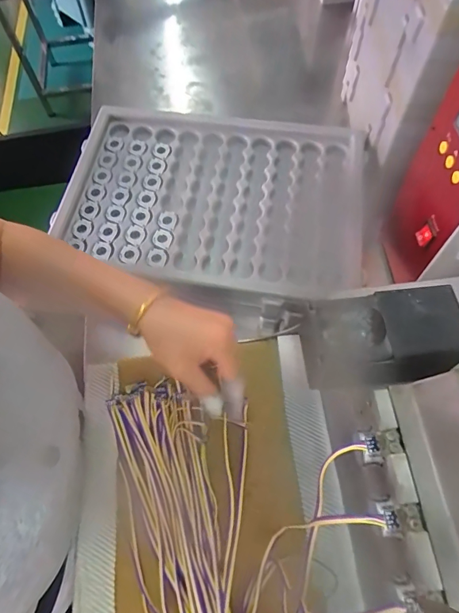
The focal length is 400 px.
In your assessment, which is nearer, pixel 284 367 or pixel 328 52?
pixel 284 367

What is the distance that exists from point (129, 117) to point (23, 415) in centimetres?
50.1

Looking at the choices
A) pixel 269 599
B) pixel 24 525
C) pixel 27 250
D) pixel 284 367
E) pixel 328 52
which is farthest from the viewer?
pixel 328 52

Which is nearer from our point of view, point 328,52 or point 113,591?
point 113,591

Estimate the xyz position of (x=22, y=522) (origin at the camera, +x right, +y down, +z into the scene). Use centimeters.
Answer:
(-12.2, 12.7, 23.6)

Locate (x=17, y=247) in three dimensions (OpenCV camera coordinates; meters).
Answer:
(-0.217, -0.060, 0.411)

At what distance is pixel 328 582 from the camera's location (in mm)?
359

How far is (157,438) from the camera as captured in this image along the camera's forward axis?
43.3 cm

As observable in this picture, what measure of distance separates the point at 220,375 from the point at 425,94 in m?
0.39

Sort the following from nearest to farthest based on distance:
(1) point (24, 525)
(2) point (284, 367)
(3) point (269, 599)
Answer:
(1) point (24, 525) < (3) point (269, 599) < (2) point (284, 367)

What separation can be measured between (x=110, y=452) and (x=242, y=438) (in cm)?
14.5

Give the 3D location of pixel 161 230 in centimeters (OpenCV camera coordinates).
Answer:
(-9.0, -10.0, 52.9)

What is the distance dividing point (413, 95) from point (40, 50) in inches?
92.86

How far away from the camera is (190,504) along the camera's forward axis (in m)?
0.40

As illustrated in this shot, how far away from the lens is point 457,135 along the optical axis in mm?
388

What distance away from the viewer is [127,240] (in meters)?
0.52

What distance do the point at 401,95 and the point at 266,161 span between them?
7.41 inches

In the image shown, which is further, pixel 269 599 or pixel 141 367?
pixel 141 367

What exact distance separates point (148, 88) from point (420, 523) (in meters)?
0.86

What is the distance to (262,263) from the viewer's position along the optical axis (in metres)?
0.50

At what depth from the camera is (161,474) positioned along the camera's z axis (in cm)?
41.9

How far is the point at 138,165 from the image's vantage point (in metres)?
0.59

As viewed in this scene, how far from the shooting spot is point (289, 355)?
458 mm
